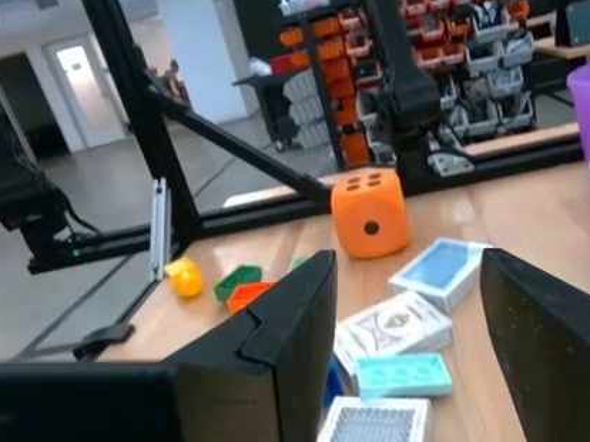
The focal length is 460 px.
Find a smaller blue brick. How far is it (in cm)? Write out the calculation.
Pixel: (406, 375)
Edges: (358, 377), (449, 375)
Size in pixels = sqrt((449 - 358)**2 + (377 - 375)**2) = 91 px
Real size ~ 6.4 cm
Distance = focal length * real size / size in pixels = 460 * 6.4 / 91 = 32.4 cm
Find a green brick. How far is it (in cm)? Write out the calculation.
Pixel: (248, 273)
Edges: (216, 294), (259, 267)
Size in pixels = sqrt((259 - 216)**2 + (294 - 267)**2) = 51 px
Real size ~ 5.5 cm
Distance = focal length * real size / size in pixels = 460 * 5.5 / 51 = 49.6 cm
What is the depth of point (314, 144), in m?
2.870
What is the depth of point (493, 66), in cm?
212.9
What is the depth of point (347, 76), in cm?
252.5
